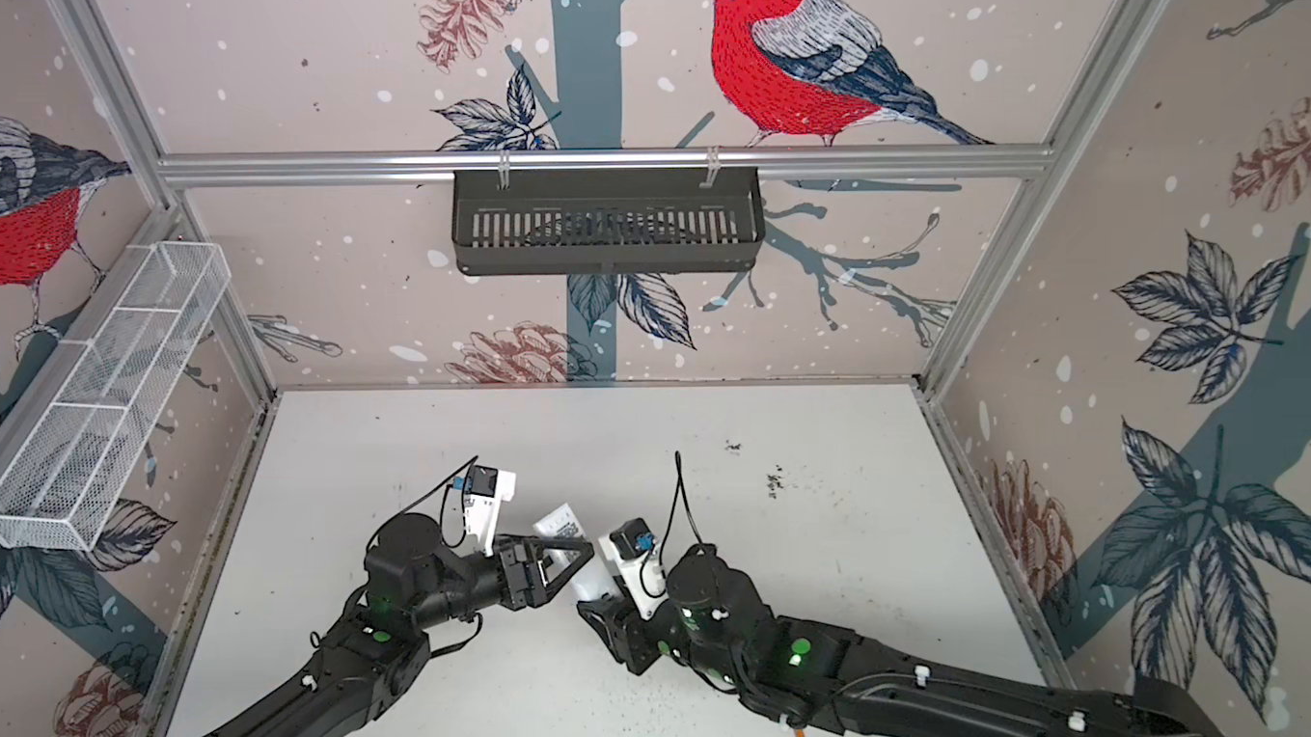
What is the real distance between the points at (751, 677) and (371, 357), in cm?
91.2
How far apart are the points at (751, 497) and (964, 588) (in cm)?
31.4
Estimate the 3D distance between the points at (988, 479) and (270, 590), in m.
1.117
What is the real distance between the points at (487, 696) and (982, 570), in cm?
72.1
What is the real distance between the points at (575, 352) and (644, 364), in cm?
12.9
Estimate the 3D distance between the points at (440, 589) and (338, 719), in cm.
15.6
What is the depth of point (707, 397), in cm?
127.2
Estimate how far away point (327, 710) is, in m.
0.549
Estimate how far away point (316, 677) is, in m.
0.565
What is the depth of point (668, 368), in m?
1.274
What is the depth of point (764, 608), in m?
0.605
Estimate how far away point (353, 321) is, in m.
1.204
